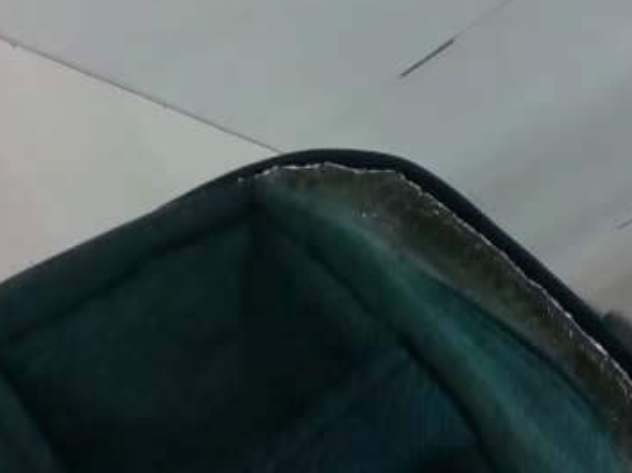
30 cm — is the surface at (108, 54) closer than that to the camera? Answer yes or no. No
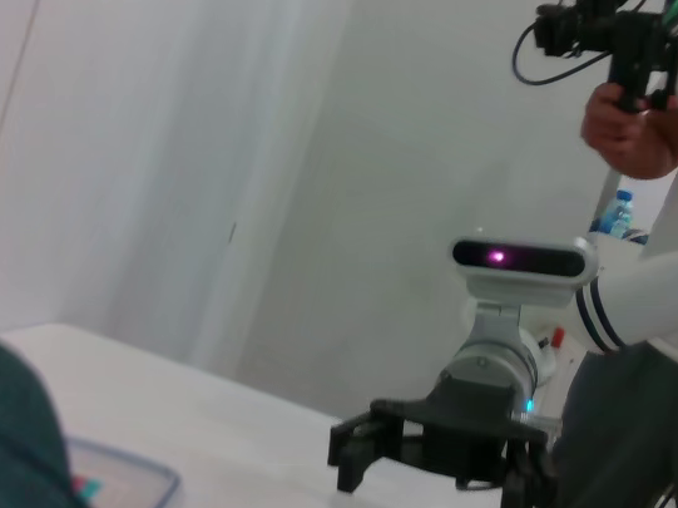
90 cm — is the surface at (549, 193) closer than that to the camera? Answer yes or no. No
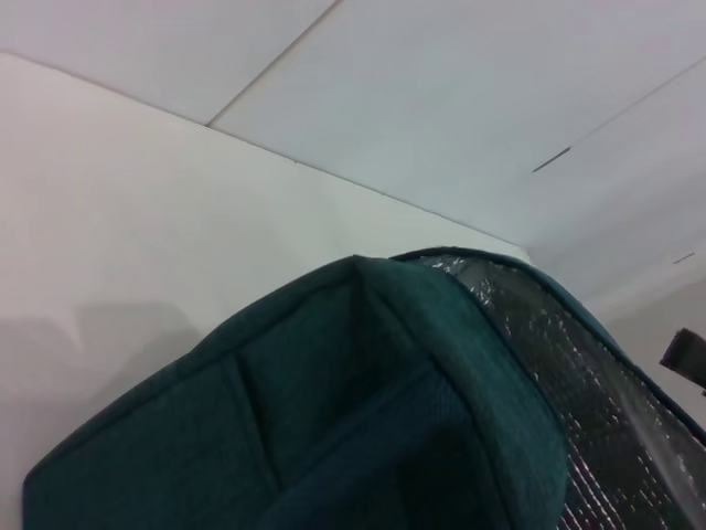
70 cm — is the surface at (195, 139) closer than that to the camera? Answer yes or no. Yes
